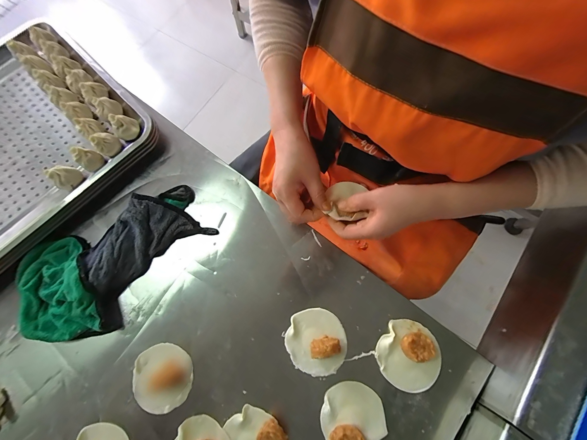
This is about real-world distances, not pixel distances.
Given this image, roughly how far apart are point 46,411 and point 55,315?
12.9 centimetres

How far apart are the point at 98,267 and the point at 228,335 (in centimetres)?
21.7

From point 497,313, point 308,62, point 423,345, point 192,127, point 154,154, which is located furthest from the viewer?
point 192,127

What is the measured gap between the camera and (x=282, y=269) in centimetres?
38.2

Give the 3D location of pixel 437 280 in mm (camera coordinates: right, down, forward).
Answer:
(237, 99, 411)

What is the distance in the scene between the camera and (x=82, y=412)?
1.136 ft

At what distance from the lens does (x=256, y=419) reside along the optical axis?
33.1 centimetres

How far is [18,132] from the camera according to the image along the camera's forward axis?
456 mm

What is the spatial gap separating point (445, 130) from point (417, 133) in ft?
0.074

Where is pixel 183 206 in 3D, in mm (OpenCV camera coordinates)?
(-184, -22, 416)

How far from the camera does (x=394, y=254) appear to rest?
40.9cm

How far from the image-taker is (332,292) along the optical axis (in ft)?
1.217

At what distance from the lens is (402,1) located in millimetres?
171

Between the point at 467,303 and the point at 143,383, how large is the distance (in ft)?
4.042

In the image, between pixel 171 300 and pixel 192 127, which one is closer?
pixel 171 300

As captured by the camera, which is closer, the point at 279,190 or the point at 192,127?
the point at 279,190

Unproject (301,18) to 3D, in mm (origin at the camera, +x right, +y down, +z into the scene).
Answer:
(12, -285, 353)

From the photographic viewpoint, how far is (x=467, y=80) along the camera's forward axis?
0.184 metres

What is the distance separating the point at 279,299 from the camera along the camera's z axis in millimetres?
372

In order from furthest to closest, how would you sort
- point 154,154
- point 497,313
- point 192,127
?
point 192,127, point 154,154, point 497,313

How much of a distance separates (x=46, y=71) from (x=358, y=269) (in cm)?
65.1

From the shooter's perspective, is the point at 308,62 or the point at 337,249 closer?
the point at 308,62

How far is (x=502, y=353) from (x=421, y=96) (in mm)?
357
